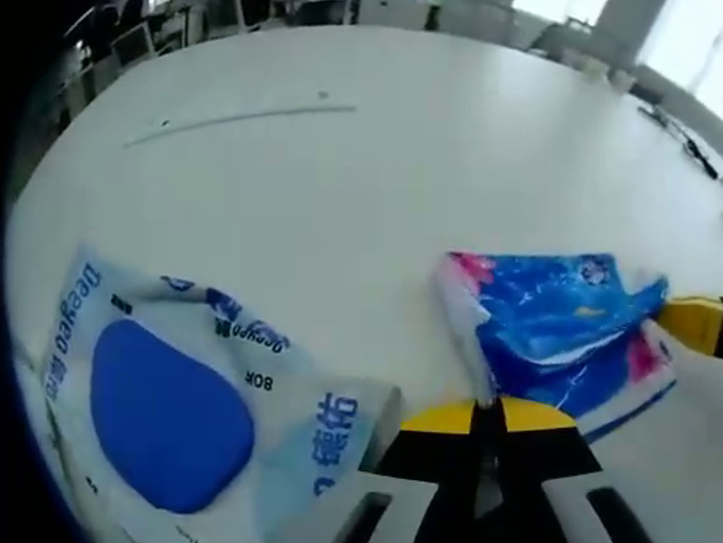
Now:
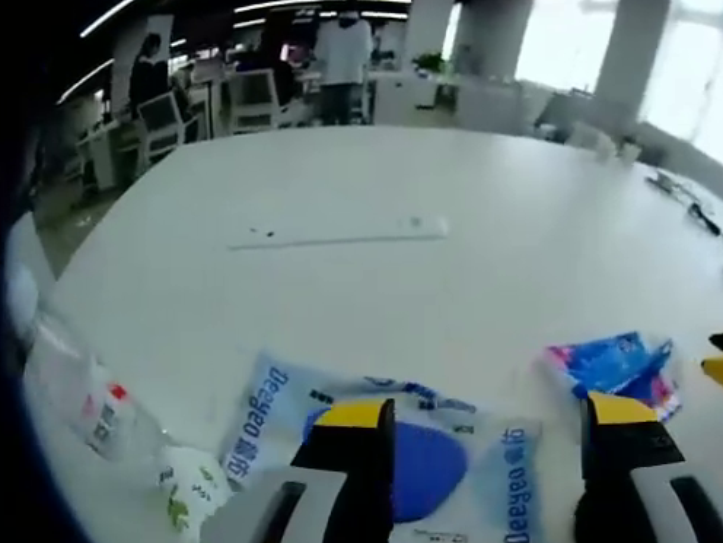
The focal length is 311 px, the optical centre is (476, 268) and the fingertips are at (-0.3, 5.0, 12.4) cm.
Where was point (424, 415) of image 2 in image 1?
[218, 345]
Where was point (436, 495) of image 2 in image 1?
[206, 485]
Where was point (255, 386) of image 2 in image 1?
[68, 287]
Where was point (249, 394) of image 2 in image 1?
[62, 298]
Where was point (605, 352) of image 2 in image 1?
[555, 278]
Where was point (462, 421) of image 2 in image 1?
[257, 364]
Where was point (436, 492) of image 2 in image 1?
[206, 481]
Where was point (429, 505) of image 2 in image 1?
[197, 497]
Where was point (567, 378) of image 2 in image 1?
[474, 308]
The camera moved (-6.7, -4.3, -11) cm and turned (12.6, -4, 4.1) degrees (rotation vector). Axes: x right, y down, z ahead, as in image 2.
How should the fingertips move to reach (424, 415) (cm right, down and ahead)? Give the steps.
Same point in image 1: (218, 345)
Lens distortion: too large to triangulate
Depth ≈ 20.6 cm
Right of the camera ≈ -3.8 cm
Down from the camera ≈ 10.7 cm
Offset = (right, down, depth) − fingertips = (-3.8, 10.7, 20.6) − (-0.3, 5.0, 12.4) = (-3.5, 5.7, 8.2) cm
Between the fingers? no
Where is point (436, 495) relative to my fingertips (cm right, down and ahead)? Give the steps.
Same point in image 1: (206, 485)
Lens distortion: too large to triangulate
Depth ≈ 15.5 cm
Right of the camera ≈ -2.5 cm
Down from the camera ≈ 14.2 cm
Offset = (right, down, depth) − fingertips = (-2.5, 14.2, 15.5) − (-0.3, 5.0, 12.4) = (-2.2, 9.2, 3.1) cm
Between the fingers? no
